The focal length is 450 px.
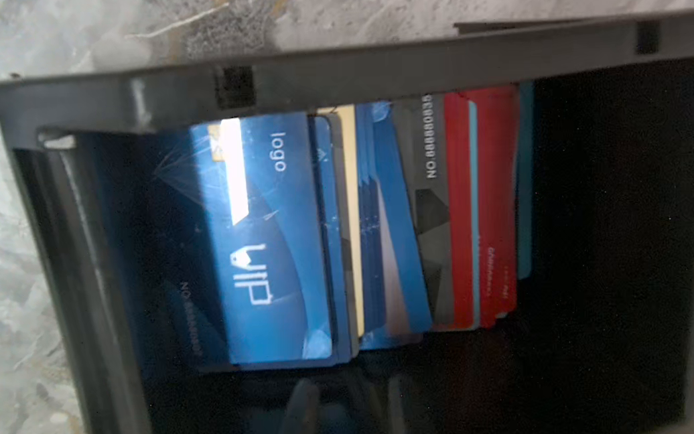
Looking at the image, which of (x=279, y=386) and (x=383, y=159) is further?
(x=279, y=386)

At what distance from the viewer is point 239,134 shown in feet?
0.451

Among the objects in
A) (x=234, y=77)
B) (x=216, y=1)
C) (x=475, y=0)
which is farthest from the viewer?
(x=475, y=0)

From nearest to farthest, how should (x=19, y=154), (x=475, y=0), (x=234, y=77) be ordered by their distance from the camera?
(x=234, y=77) → (x=19, y=154) → (x=475, y=0)

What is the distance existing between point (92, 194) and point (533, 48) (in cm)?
10.4

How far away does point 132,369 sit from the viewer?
12.5 cm

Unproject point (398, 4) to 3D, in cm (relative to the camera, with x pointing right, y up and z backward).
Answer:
(1.9, 7.3, -15.4)

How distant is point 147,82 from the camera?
7.2 cm

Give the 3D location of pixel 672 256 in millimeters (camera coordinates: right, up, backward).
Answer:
(94, -10, -131)

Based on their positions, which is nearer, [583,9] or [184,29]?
[184,29]

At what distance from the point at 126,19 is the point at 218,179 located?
0.179 feet

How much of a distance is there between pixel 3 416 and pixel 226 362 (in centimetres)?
7.7

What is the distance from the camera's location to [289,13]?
0.478ft

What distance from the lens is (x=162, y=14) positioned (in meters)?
0.136

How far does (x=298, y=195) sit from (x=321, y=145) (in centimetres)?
1.7

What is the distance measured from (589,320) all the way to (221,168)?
0.139 m

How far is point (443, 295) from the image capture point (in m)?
0.173

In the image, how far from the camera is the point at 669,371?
0.463 feet

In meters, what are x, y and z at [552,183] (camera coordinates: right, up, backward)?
(0.080, 0.013, -0.173)

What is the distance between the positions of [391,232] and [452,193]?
1.00 inches

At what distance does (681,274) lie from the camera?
13.0 centimetres

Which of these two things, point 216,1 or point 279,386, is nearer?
point 216,1

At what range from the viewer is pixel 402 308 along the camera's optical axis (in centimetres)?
17.0
